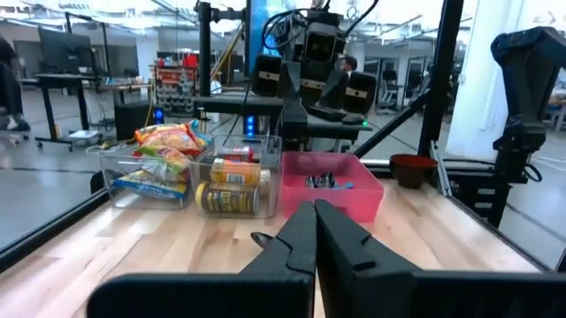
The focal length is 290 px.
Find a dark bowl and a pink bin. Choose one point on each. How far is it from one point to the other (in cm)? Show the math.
Dark bowl: pixel (411, 167), depth ≈ 66.9 cm
Pink bin: pixel (358, 200), depth ≈ 50.7 cm
Gap across the image ≈ 17.5 cm
Depth gap = 66.9 − 50.7 = 16.2 cm
Distance = √(gap across the image² + depth gap²) = √(17.5² + 16.2²) = 23.8 cm
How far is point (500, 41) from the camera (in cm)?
72.9
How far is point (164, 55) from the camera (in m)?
4.428
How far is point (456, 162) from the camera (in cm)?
85.8
